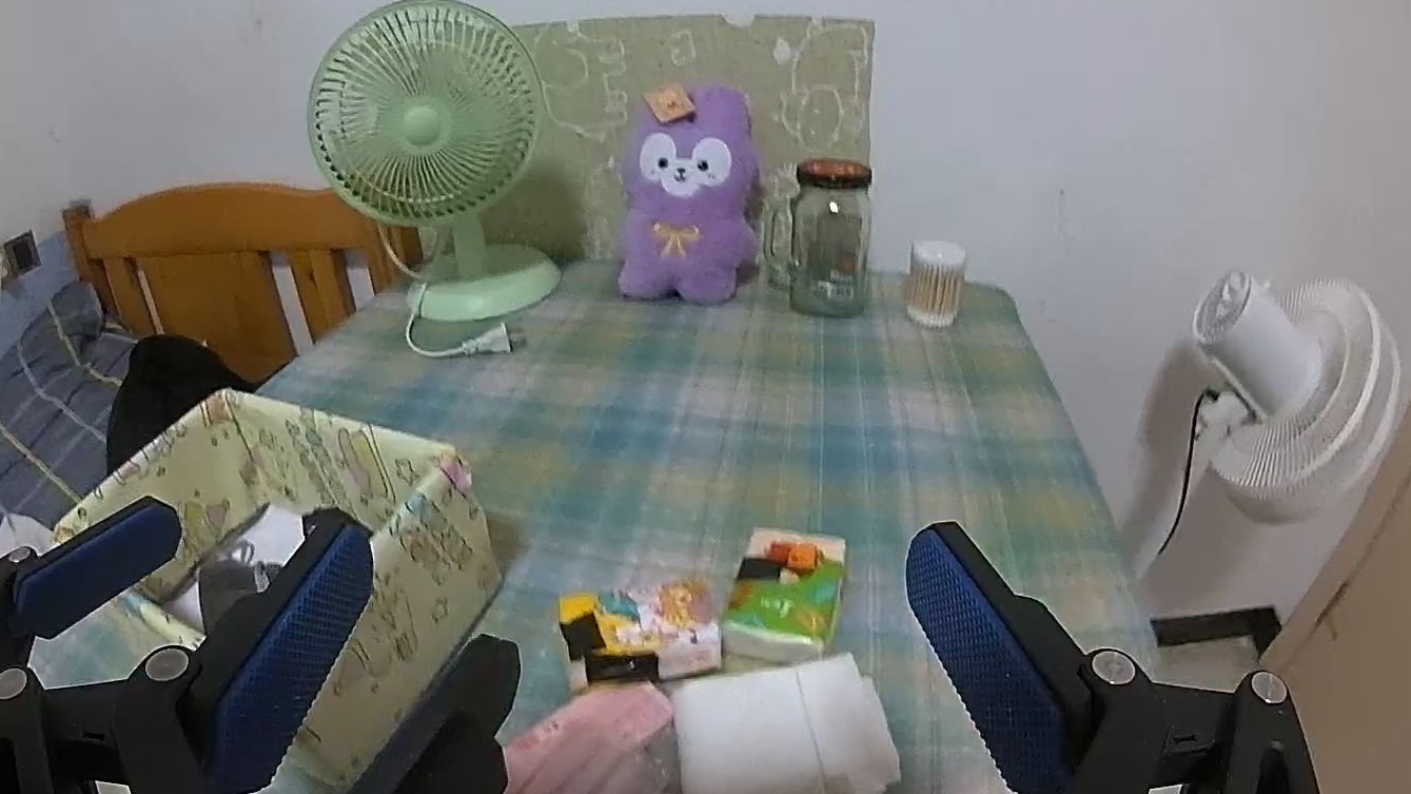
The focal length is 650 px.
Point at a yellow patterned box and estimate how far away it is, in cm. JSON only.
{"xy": [423, 566], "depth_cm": 26.8}
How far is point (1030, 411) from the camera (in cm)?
44.5
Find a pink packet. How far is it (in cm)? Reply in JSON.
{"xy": [581, 777], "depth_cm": 22.1}
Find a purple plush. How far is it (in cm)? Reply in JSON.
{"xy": [688, 197], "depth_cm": 61.0}
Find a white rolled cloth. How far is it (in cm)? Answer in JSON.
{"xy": [786, 735], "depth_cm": 22.9}
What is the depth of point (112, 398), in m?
0.819
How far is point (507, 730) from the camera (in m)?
0.260
